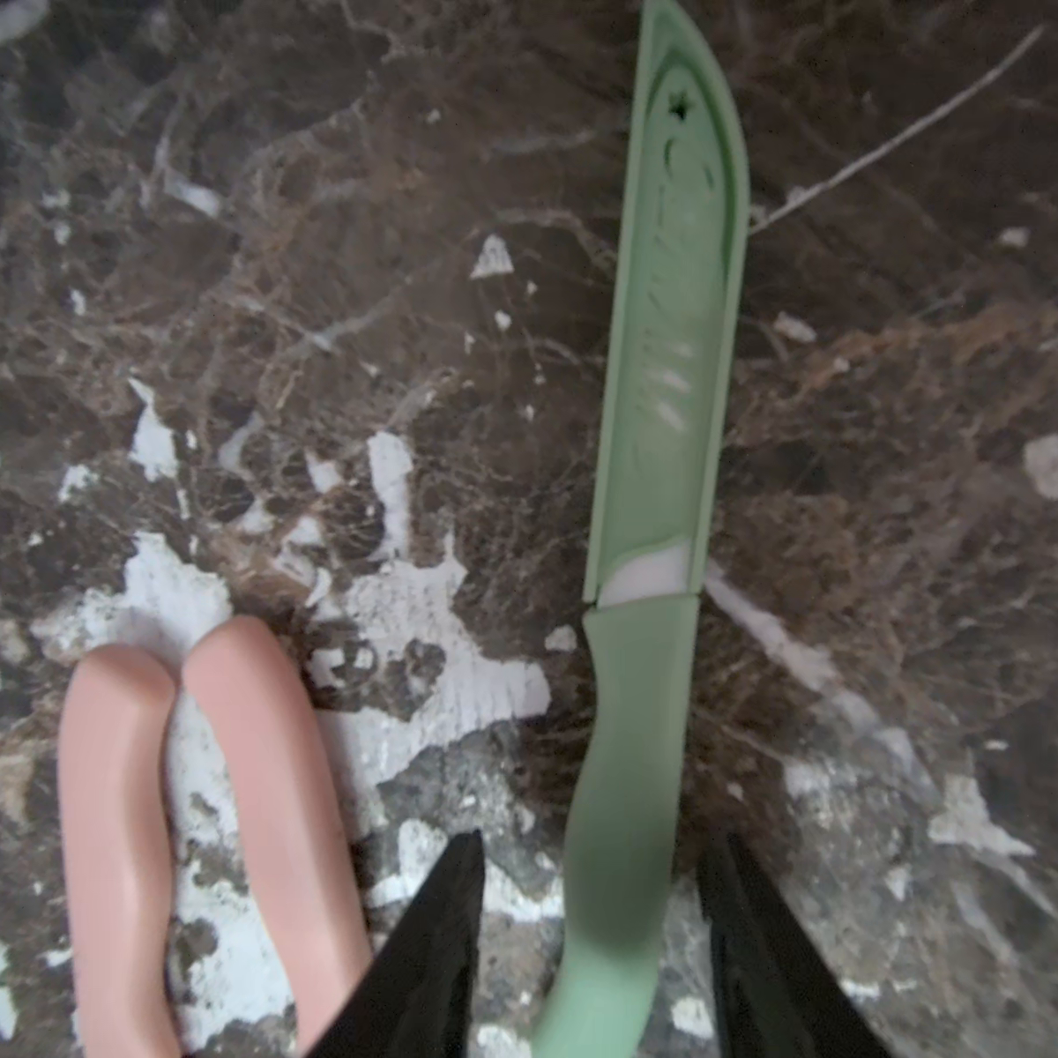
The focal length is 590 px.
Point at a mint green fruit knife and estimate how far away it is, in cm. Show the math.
Pixel: (687, 167)
Edge pixels: (591, 527), (706, 539)
Apparent size = √((706 - 591)² + (539 - 527)²) = 116 px
Actual size ≈ 1.9 cm
Distance from the camera = focal length · actual size / apparent size = 590 · 1.9 / 116 = 9.7 cm
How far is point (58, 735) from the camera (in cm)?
12.2
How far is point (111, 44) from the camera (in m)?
0.10
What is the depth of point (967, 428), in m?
0.10
